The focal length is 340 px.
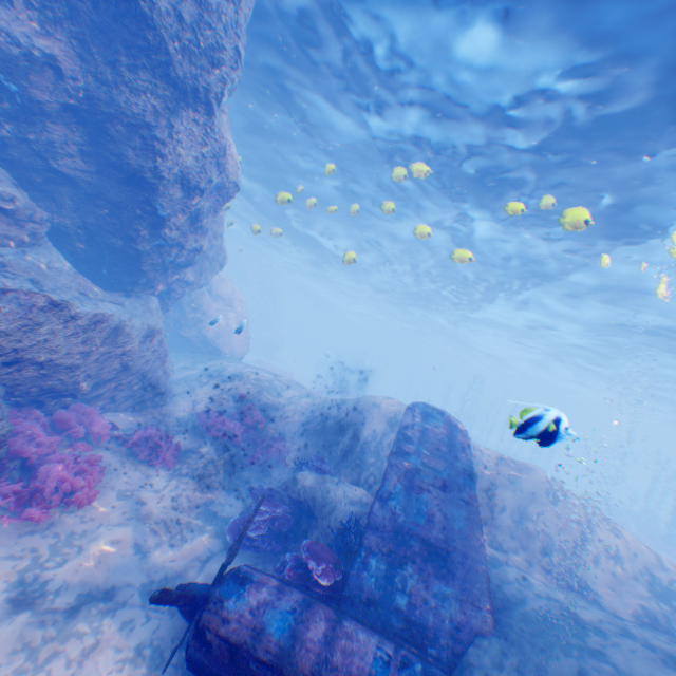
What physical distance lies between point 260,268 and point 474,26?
143ft

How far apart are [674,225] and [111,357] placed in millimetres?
18265

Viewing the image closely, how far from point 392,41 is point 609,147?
22.4 ft

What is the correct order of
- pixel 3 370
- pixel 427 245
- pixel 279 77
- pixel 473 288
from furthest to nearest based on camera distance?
pixel 473 288 > pixel 427 245 > pixel 279 77 > pixel 3 370

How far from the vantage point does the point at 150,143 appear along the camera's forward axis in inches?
327

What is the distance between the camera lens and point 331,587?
610 cm

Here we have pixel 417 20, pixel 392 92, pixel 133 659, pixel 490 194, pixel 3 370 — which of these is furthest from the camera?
pixel 490 194

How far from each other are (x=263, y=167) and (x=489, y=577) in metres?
21.0

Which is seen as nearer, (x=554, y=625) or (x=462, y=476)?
(x=554, y=625)

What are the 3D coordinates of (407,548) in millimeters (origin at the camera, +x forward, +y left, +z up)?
(6660, -1363, -4152)

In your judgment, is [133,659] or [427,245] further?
[427,245]

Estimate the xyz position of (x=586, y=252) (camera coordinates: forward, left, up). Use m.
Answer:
(15.27, -11.24, 3.84)

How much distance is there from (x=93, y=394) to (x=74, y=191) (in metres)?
5.46

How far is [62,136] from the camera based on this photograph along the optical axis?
816cm

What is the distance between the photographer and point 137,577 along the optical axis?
19.7 ft

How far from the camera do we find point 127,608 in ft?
17.7

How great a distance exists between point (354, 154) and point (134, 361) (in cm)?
1216

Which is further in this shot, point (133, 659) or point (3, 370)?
point (3, 370)

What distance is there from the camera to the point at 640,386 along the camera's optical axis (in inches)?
1361

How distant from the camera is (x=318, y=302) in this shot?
73.6 m

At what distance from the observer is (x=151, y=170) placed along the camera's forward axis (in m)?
8.49

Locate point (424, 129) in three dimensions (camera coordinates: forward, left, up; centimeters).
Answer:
(1184, -301, 730)

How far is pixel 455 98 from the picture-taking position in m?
10.1
